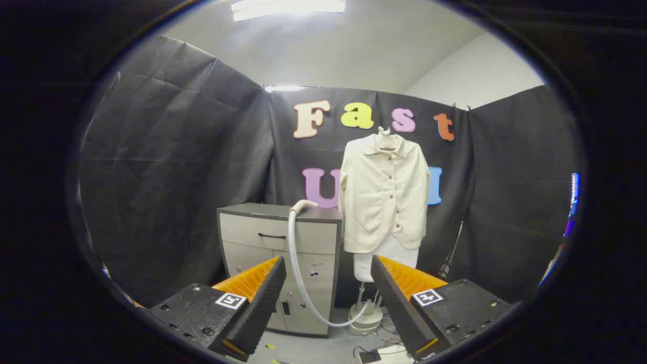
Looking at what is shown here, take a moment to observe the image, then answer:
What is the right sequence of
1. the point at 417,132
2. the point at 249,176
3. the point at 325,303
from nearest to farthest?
the point at 325,303 → the point at 249,176 → the point at 417,132

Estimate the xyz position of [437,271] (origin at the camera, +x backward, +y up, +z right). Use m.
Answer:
(-0.942, -0.800, 0.884)

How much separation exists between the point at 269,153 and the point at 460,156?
53.76 inches

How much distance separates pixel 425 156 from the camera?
3.387 feet

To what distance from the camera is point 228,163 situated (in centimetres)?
82.9

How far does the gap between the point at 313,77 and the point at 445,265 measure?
7.721ft

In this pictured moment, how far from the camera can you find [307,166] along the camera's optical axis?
111.9cm

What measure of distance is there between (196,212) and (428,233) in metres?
1.385

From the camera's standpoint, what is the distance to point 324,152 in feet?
3.651

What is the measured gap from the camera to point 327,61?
1408mm

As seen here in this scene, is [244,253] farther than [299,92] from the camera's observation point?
No

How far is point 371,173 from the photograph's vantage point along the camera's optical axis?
739mm

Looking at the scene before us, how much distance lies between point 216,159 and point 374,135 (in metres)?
0.812

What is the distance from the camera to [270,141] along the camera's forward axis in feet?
3.530

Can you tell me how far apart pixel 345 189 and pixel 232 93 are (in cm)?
92.8

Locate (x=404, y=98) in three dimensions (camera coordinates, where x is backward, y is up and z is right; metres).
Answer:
(-1.083, 0.754, 0.619)

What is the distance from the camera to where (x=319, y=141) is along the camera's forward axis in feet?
3.665

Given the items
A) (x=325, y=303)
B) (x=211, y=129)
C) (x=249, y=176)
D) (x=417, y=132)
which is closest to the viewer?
(x=325, y=303)

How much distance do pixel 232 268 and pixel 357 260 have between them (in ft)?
1.925

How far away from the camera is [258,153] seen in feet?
3.279

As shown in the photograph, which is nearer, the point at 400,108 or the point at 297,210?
the point at 297,210

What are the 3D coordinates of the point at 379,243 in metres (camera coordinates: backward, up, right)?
(-0.672, -0.303, 0.241)

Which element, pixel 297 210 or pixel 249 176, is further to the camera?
pixel 249 176
